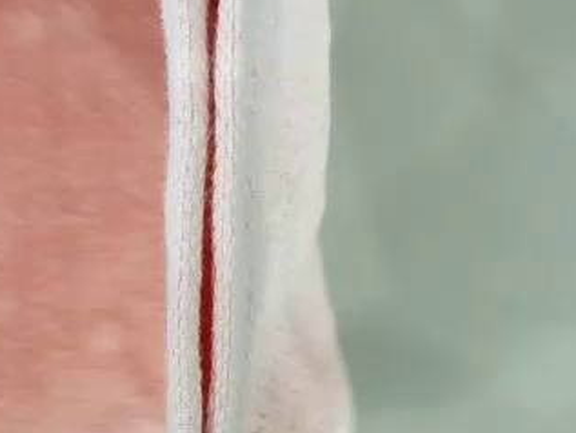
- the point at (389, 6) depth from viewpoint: 0.47m
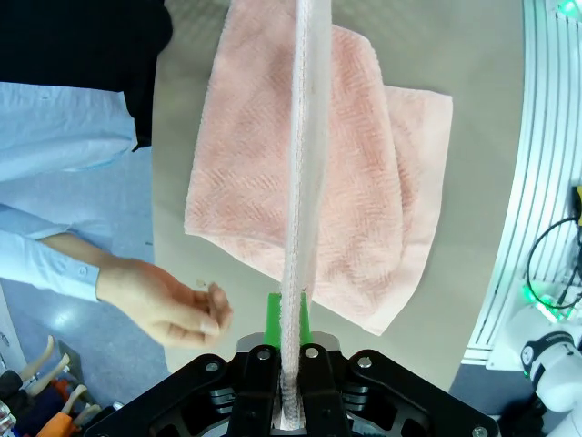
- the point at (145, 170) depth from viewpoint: 1.55m
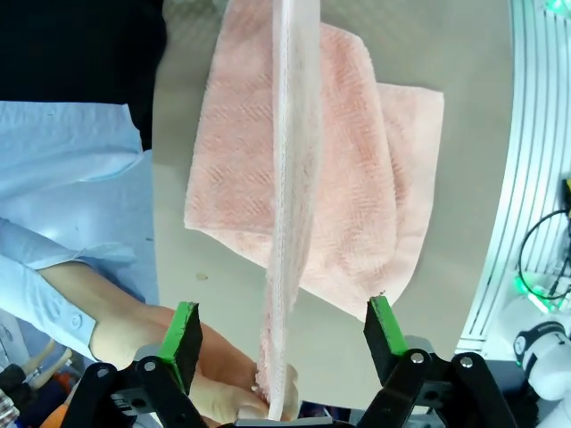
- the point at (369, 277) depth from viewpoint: 0.51m
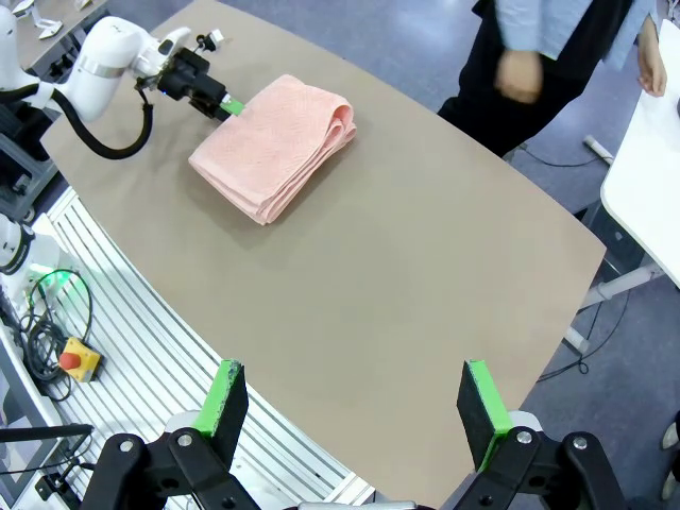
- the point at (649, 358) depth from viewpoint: 1.32m
